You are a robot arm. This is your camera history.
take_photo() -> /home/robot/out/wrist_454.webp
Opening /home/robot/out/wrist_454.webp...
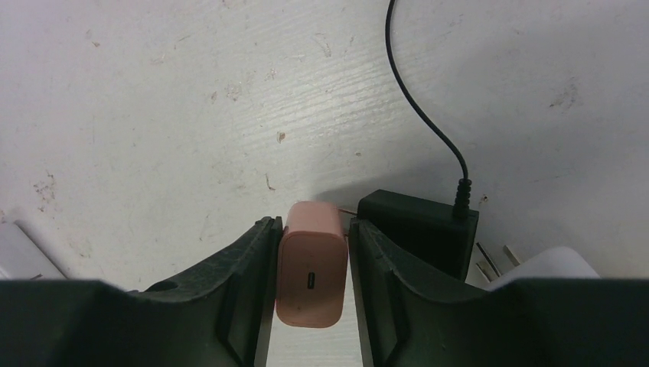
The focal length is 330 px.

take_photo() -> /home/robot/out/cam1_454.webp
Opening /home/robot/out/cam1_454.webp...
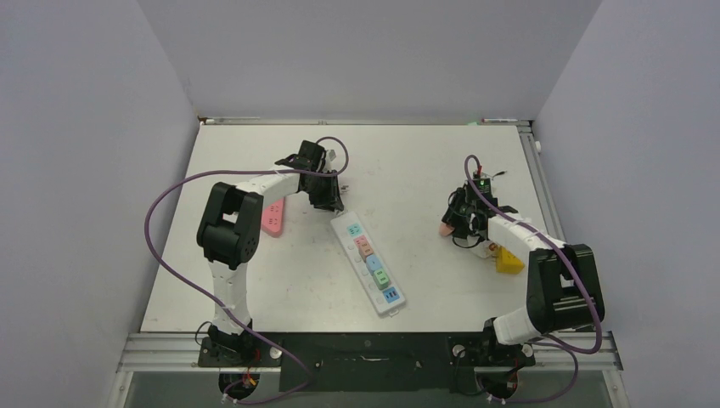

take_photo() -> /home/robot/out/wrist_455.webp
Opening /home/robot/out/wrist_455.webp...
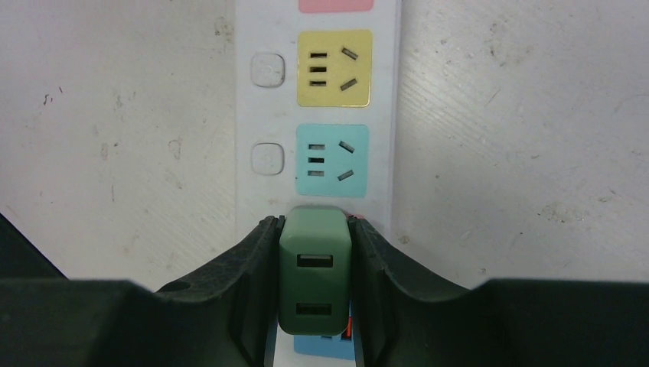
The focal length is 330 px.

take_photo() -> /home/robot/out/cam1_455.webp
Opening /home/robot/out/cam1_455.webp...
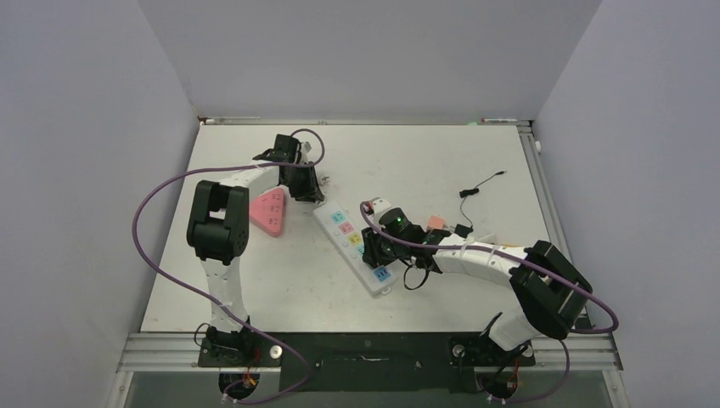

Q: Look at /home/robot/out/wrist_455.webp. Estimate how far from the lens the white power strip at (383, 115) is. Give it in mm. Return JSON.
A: {"estimate_mm": 156}
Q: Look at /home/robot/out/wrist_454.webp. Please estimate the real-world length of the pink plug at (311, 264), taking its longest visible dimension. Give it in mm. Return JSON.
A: {"estimate_mm": 54}
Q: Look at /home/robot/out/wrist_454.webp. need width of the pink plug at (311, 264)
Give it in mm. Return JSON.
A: {"estimate_mm": 26}
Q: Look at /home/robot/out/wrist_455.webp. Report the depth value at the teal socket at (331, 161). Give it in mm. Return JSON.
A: {"estimate_mm": 161}
